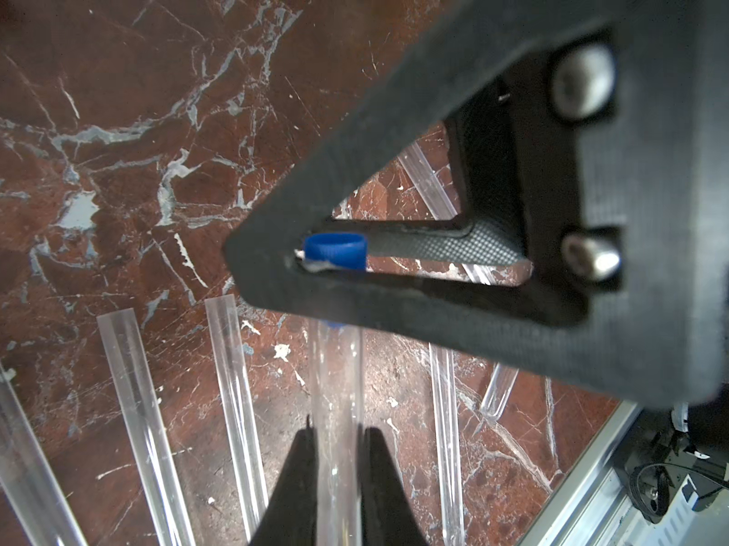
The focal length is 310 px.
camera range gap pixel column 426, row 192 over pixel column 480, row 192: 12.7 centimeters.
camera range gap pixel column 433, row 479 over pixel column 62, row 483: 8.0 centimeters.
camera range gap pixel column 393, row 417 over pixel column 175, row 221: 4.6 centimeters.
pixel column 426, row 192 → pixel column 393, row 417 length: 14.7 centimeters.
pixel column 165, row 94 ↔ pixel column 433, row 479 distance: 28.1 centimeters.
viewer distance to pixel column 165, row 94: 16.2 centimeters.
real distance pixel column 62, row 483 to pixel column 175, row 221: 13.0 centimeters.
